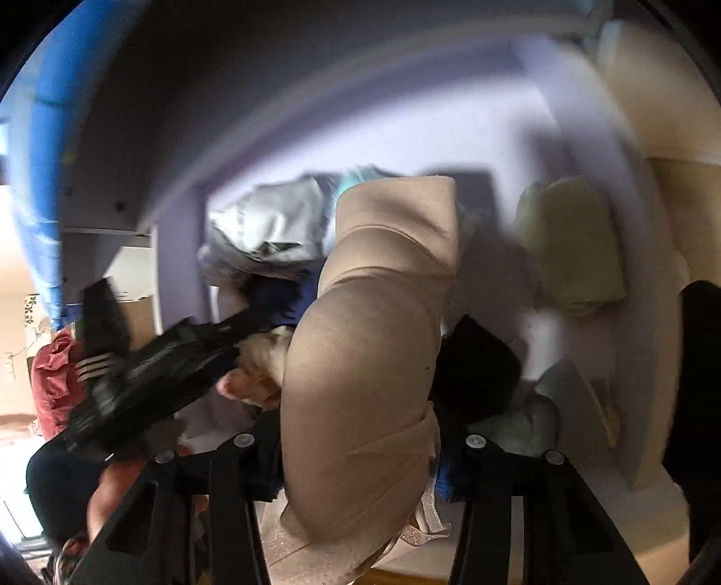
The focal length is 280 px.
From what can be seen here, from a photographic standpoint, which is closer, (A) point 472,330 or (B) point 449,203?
(B) point 449,203

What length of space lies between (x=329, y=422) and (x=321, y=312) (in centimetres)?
3.5

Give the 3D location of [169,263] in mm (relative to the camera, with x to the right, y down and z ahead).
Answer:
(-267, -73, 331)

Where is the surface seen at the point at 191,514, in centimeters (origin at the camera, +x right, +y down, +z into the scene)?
(-4.8, 5.8, 5.5)

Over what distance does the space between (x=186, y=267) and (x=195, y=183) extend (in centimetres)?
13.5

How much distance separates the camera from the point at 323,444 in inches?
2.81

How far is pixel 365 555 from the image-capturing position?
62 millimetres

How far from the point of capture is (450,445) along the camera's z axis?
0.078 metres

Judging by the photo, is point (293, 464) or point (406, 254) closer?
point (293, 464)

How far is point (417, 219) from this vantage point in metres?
0.115

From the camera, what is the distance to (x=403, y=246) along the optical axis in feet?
0.365

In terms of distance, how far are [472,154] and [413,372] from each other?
0.183m

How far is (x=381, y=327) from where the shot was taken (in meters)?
0.087

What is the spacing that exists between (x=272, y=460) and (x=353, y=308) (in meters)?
0.053

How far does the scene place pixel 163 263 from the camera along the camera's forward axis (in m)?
0.323

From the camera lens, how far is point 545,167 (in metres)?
0.149

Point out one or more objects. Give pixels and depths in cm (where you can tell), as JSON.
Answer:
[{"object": "green cloth", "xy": [568, 242]}, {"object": "beige roll", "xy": [374, 323], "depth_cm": 8.7}]

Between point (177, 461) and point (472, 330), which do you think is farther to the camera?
point (472, 330)
